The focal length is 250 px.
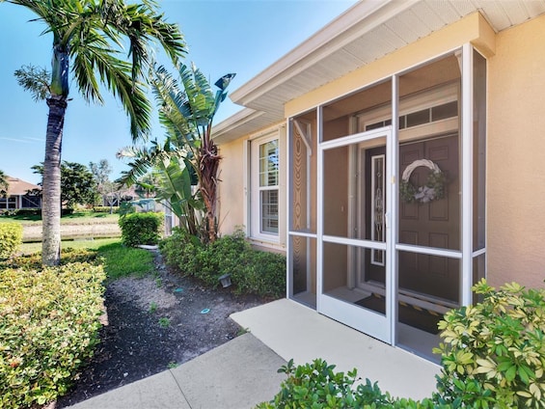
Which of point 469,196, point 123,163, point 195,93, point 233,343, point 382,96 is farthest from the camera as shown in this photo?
point 123,163

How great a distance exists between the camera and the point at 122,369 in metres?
2.94

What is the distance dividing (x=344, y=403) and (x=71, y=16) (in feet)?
20.0

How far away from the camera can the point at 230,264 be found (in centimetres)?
527

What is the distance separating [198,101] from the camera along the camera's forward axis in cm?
569

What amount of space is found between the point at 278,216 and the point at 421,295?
3.17 meters

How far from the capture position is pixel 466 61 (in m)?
2.46

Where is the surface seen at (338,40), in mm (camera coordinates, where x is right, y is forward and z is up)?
(768, 2947, 1908)

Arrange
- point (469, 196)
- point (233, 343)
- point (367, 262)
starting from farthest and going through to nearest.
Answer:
1. point (367, 262)
2. point (233, 343)
3. point (469, 196)

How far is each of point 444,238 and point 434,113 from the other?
1.99 metres

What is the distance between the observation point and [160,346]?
3.40m

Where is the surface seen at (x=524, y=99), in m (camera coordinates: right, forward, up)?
(2.56, 2.53, 1.06)

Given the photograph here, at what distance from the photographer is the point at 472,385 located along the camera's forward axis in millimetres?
1079

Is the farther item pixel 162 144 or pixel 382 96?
pixel 162 144

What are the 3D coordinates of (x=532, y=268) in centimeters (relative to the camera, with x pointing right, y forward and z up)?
(262, 250, -64)

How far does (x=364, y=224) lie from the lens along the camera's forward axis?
481cm

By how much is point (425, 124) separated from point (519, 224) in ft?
6.68

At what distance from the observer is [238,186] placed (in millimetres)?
7112

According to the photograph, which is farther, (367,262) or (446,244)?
(367,262)

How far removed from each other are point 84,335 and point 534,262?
4658mm

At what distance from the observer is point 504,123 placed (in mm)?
2666

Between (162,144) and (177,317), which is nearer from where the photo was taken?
(177,317)

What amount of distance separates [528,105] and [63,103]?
6.77 metres
